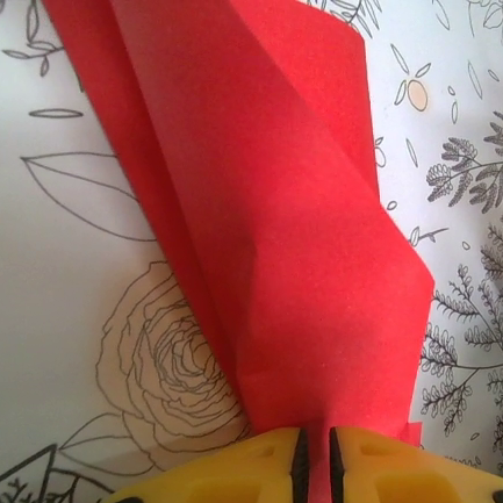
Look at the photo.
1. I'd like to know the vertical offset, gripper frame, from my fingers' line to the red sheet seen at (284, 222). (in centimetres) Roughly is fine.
4 cm up
